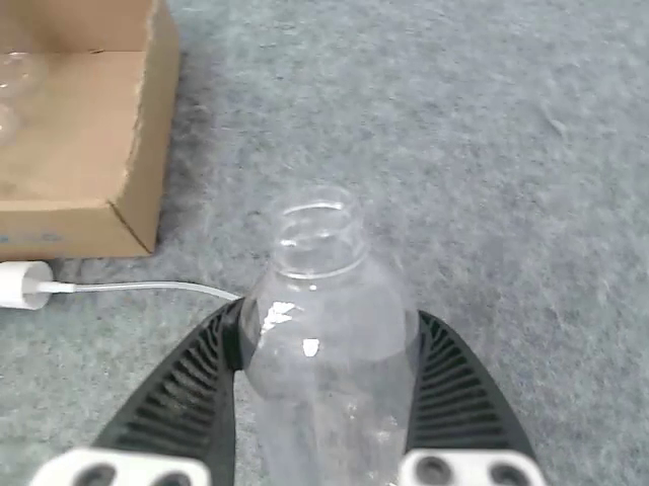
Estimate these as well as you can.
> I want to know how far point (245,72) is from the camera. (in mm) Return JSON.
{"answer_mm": 310}
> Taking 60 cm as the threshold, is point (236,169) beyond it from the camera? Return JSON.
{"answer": false}
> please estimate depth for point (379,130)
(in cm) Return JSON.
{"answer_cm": 28.7}
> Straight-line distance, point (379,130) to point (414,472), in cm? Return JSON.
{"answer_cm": 23.8}
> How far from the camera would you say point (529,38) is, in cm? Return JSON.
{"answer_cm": 32.8}
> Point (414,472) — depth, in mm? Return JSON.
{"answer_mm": 76}
